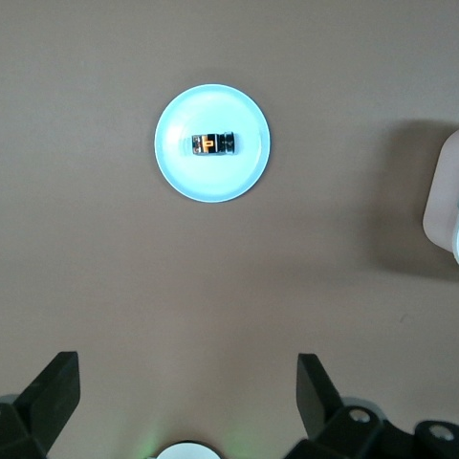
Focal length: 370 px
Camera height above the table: 63 centimeters
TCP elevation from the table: 48 centimeters
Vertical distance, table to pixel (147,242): 0 centimeters
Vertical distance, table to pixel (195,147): 3 centimeters
